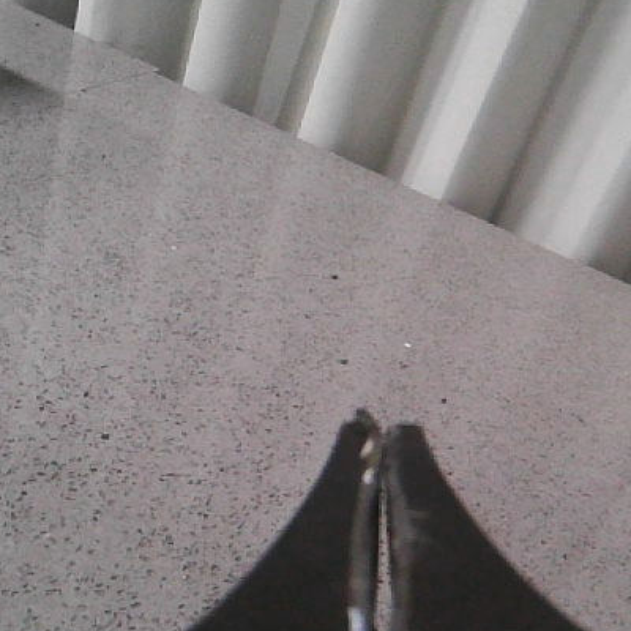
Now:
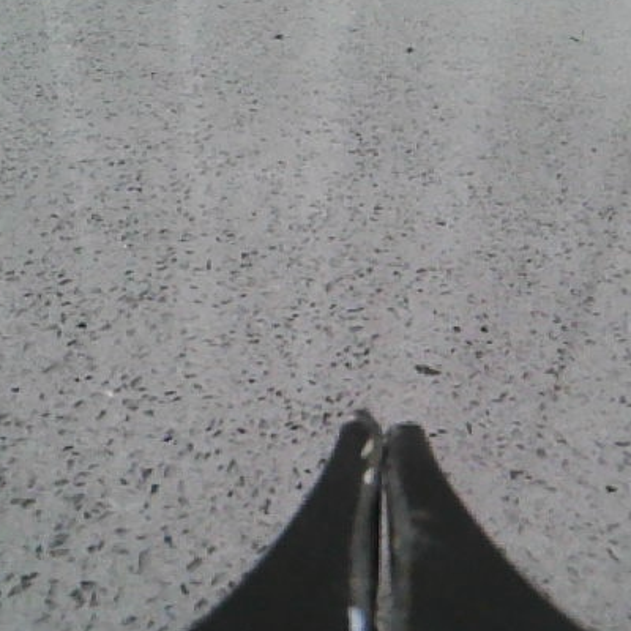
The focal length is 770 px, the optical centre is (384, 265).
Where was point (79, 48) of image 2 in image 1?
[191, 343]
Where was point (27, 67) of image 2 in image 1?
[149, 357]
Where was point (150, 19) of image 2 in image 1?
[250, 320]
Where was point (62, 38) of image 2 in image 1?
[180, 329]
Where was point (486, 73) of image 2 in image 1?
[499, 442]
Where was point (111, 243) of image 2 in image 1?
[175, 571]
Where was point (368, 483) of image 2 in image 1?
on the gripper
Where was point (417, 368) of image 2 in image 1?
out of view
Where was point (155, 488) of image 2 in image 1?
out of view
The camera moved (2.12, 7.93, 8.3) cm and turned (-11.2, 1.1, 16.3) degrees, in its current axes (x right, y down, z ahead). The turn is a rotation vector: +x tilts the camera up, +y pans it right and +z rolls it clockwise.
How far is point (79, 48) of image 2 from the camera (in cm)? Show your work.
Same point in image 1: (191, 343)
Lens distortion: small
Corrected for the turn = (191, 343) rotated by (11.2, -1.1, -16.3) degrees = (185, 247)
Disparity in y = 247 - 48 = 199 px
Pixels from centre = 247 - 265 = -18 px
Depth = (focal length * move down - pixels from centre * move ahead) / disparity = (770 * 7.93 - (-18) * 8.3) / 199 = (6106.1 - (-149.4)) / 199 = 6255.5 / 199 = 31.4 cm
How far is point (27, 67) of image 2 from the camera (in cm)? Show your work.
Same point in image 1: (149, 357)
Lens distortion: small
Corrected for the turn = (149, 357) rotated by (11.2, -1.1, -16.3) degrees = (150, 272)
Disparity in y = 272 - 67 = 205 px
Pixels from centre = 272 - 265 = 7 px
Depth = (focal length * move down - pixels from centre * move ahead) / disparity = (770 * 7.93 - 7 * 8.3) / 205 = (6106.1 - 58.1) / 205 = 6048 / 205 = 29.5 cm
